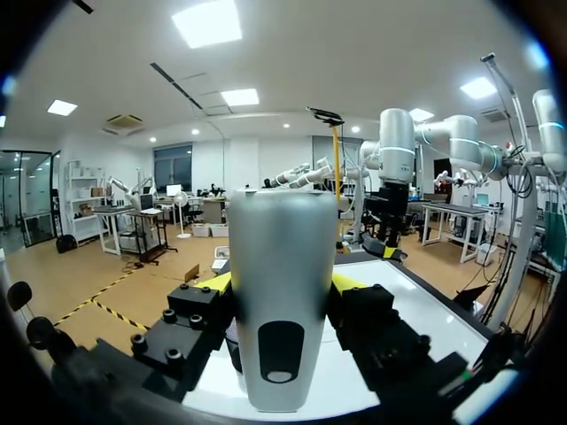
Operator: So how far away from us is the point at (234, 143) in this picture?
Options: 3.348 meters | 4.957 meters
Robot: 4.957 meters
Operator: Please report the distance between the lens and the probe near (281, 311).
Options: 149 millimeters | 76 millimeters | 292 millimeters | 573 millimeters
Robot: 76 millimeters
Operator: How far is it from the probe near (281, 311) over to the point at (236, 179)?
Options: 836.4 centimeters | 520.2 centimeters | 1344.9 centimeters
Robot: 520.2 centimeters
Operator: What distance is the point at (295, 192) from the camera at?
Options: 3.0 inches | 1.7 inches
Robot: 3.0 inches
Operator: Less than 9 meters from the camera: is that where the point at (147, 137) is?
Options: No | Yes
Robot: Yes
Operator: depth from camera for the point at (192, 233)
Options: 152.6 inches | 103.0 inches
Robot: 152.6 inches
